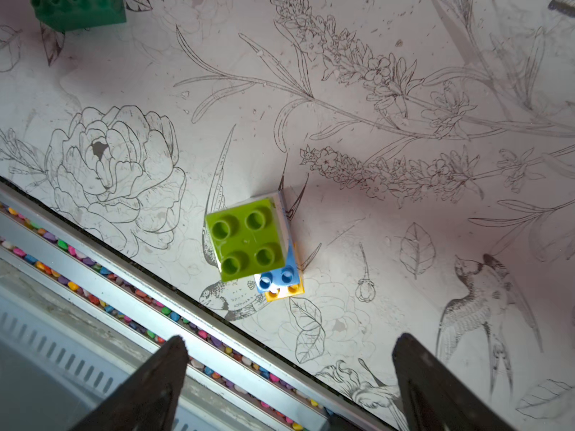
<question>Along the direction of approach, how far does the giraffe @ x=256, y=249 lie ahead of the tips?</question>
<answer>Ignoring sideways offset, the giraffe @ x=256, y=249 is ahead of the fingertips along the gripper's pointing direction by 3.0cm.</answer>
<question>Tell me whether the giraffe @ x=256, y=249 is left or right of the end effector.</question>
<answer>With respect to the fingers, the giraffe @ x=256, y=249 is located on the left.</answer>
